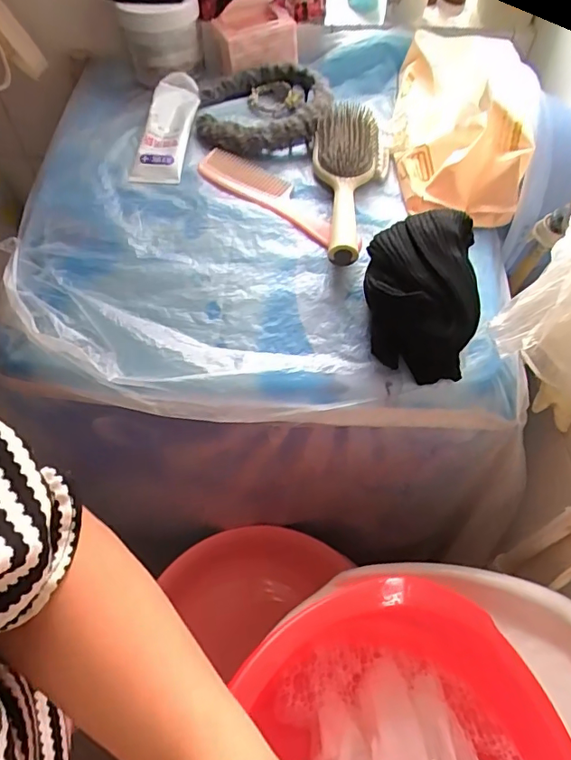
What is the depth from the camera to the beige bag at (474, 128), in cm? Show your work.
Edge pixels: (478, 36), (478, 228)
Physical size parallel to the image plane ≈ 21.7 cm
Size in pixels = 228 − 36 = 192 px
Focal length ≈ 510 px
Depth = focal length × physical size / size in pixels = 510 × 21.7 / 192 = 57.6 cm
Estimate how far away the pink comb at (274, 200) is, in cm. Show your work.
Edge pixels: (202, 158), (330, 230)
Physical size parallel to the image plane ≈ 15.9 cm
Size in pixels = √((330 − 202)² + (230 − 158)²) = 147 px
Depth = focal length × physical size / size in pixels = 510 × 15.9 / 147 = 55.2 cm
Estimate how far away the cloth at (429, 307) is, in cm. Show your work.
Edge pixels: (413, 214), (429, 385)
Physical size parallel to the image plane ≈ 15.7 cm
Size in pixels = √((429 − 413)² + (385 − 214)²) = 172 px
Depth = focal length × physical size / size in pixels = 510 × 15.7 / 172 = 46.6 cm
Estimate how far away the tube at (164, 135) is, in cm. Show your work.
Edge pixels: (181, 72), (153, 183)
Physical size parallel to the image plane ≈ 13.5 cm
Size in pixels = √((181 − 153)² + (183 − 72)²) = 114 px
Depth = focal length × physical size / size in pixels = 510 × 13.5 / 114 = 60.4 cm
